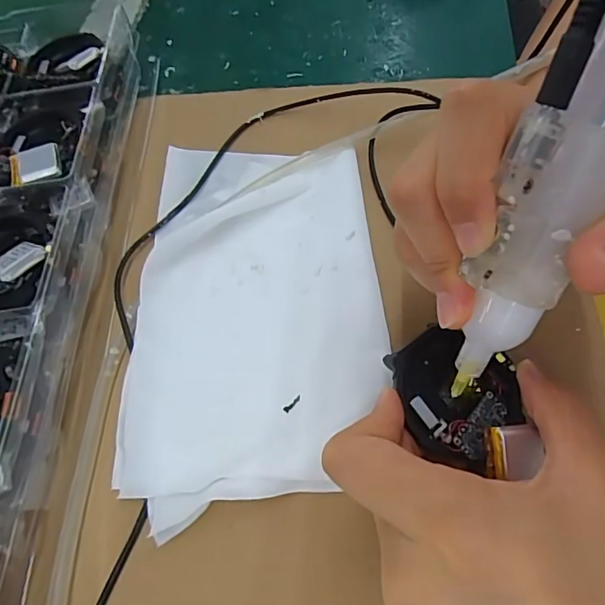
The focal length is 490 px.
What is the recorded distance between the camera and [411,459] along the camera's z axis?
5.66 inches

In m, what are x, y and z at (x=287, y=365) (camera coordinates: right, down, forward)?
(-0.005, 0.028, 0.227)

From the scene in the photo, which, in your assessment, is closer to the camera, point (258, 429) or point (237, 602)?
point (237, 602)

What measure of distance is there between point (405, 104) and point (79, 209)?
0.599 feet

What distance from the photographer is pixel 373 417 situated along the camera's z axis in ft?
0.55

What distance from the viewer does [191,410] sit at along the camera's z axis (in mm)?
224

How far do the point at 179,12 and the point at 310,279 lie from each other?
26.8cm

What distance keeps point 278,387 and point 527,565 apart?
12.1cm

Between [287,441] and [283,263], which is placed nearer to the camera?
[287,441]

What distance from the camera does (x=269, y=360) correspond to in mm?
230

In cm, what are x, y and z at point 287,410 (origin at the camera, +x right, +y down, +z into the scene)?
(-0.5, 4.6, 21.6)

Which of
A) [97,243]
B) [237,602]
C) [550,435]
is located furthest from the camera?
[97,243]

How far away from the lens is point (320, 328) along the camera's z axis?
0.759ft

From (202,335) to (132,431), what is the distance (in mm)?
50

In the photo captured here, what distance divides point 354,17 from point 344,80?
6.8 centimetres

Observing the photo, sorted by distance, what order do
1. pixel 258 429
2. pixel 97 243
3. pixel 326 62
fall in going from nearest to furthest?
pixel 258 429 < pixel 97 243 < pixel 326 62

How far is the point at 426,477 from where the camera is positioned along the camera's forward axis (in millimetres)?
139

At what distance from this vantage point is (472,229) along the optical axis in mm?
131

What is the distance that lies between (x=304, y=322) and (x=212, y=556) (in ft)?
0.33

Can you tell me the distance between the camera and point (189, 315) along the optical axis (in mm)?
243

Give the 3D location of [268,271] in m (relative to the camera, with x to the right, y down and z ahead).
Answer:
(-0.016, -0.016, 0.248)

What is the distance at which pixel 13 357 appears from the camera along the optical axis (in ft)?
0.74

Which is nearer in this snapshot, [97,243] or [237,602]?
[237,602]
